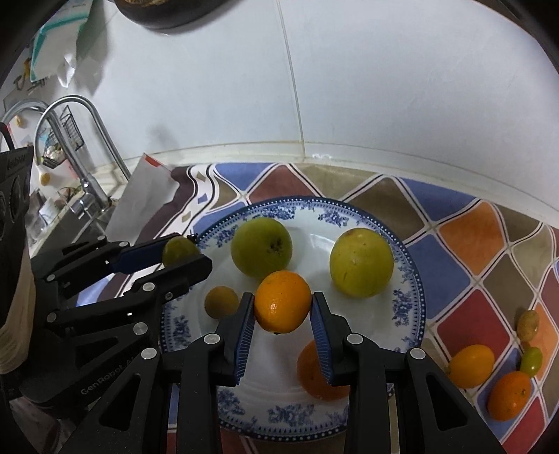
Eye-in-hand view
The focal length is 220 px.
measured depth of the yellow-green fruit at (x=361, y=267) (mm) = 132
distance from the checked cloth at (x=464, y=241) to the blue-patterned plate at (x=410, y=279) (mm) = 91
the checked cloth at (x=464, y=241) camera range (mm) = 161
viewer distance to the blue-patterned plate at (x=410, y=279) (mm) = 146
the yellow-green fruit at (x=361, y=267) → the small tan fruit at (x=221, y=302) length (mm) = 102
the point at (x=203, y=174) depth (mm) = 262
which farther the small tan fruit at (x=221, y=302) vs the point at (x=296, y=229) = point at (x=296, y=229)
